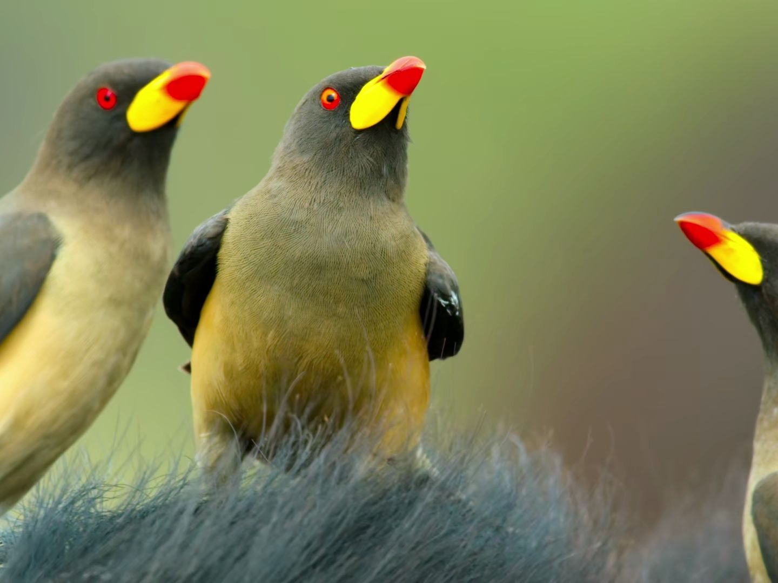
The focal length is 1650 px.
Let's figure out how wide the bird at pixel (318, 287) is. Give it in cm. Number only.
9.1
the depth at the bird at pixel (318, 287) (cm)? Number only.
51.1
